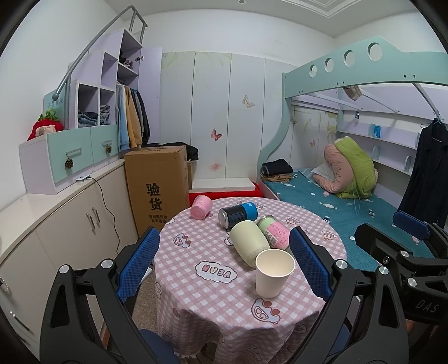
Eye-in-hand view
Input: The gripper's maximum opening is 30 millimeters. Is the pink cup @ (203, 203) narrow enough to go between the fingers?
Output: No
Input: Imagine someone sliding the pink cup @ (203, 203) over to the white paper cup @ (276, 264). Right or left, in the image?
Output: Right
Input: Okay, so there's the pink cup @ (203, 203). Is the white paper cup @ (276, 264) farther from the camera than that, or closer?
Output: Closer
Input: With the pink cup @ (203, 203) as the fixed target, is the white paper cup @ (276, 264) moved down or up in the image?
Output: Up
